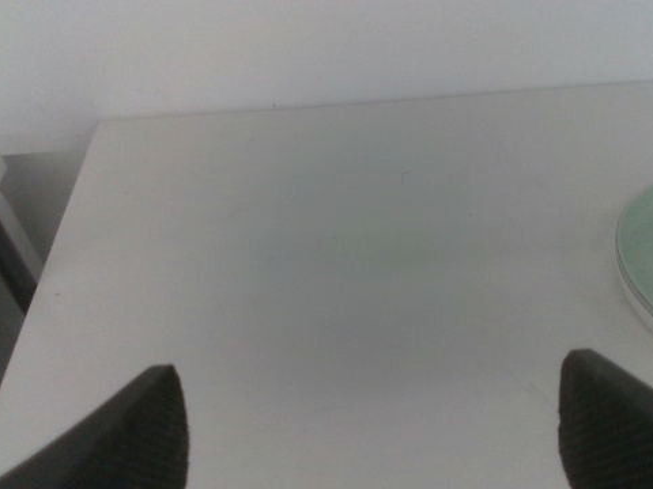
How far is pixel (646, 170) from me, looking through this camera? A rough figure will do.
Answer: approximately 20 inches
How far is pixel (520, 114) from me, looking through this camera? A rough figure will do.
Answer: approximately 23 inches
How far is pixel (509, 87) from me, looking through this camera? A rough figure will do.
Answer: approximately 24 inches
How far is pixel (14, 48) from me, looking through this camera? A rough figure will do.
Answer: approximately 23 inches
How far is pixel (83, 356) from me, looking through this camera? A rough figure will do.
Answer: approximately 16 inches
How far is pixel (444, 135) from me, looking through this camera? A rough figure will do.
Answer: approximately 22 inches
